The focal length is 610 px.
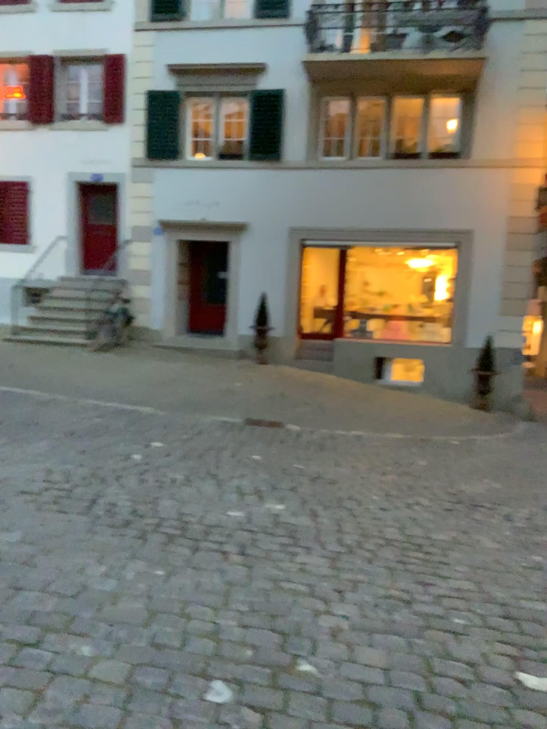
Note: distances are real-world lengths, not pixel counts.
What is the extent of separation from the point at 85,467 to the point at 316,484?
5.77ft

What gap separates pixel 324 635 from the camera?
2.50m

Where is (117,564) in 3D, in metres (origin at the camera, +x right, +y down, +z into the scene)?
(-0.75, 0.99, 2.91)

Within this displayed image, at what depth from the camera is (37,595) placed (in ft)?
8.32

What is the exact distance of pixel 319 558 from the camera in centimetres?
330

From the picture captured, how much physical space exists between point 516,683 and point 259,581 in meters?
1.17

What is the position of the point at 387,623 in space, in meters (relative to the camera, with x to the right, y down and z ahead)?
(0.50, 1.17, 2.66)

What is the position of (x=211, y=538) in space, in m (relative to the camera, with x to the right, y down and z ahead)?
(-0.34, 1.02, 3.40)

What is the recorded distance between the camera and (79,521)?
3410 mm

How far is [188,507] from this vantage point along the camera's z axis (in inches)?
153

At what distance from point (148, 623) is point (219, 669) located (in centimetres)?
38

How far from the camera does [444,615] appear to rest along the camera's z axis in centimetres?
281

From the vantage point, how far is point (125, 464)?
470 centimetres

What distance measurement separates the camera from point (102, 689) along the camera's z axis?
1.99 metres

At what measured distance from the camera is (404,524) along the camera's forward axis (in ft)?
13.3
